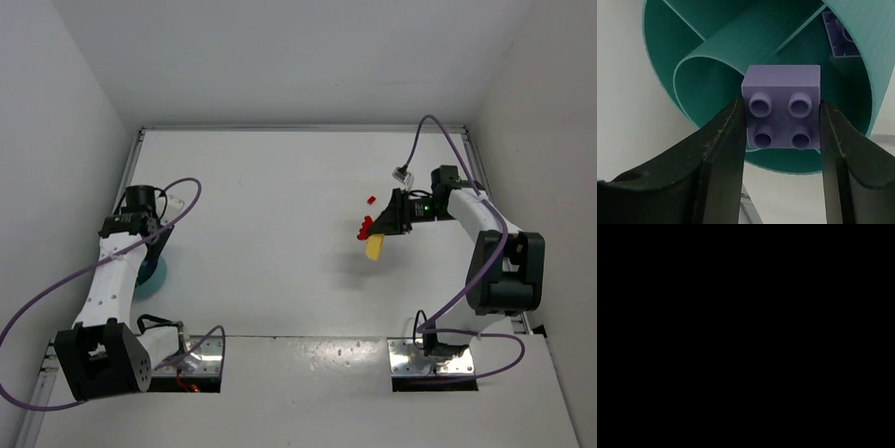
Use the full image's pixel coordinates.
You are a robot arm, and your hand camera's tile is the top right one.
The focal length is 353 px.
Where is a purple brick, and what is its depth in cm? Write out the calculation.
Pixel: (783, 93)
Edges: (781, 65), (781, 149)
Size in the image = 149 - 65 = 84 px
True size ≈ 3.6 cm
Distance = focal length * true size / size in the image = 353 * 3.6 / 84 = 15.1 cm
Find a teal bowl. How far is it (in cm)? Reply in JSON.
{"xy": [868, 10], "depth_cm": 16.8}
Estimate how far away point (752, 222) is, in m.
0.494
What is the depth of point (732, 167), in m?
0.114
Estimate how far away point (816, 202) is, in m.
0.388
